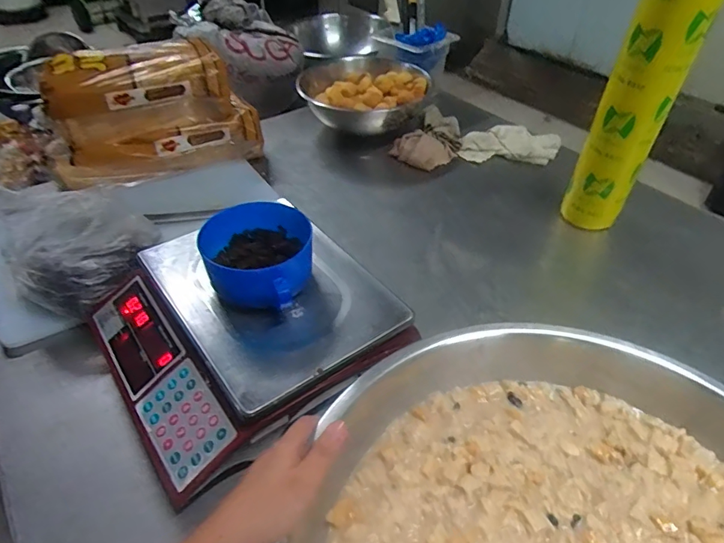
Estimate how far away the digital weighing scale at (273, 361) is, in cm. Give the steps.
Endpoints: (155, 473), (398, 298)
Actual size: about 36.0 cm
Size in pixels = sqrt((398 - 155)^2 + (473 - 298)^2) = 299 px
Focal length: about 480 px
Distance from the camera = focal length * actual size / size in pixels = 480 * 36.0 / 299 = 57.8 cm
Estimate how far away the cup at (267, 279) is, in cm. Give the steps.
Endpoints: (197, 250), (312, 250)
Actual size: about 13.3 cm
Size in pixels = 312 - 197 = 115 px
Distance from the camera = focal length * actual size / size in pixels = 480 * 13.3 / 115 = 55.5 cm
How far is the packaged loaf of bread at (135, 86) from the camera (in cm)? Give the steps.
Endpoints: (45, 103), (228, 78)
Actual size: about 31.6 cm
Size in pixels = sqrt((228 - 45)^2 + (103 - 78)^2) = 185 px
Distance from the camera = focal length * actual size / size in pixels = 480 * 31.6 / 185 = 82.0 cm
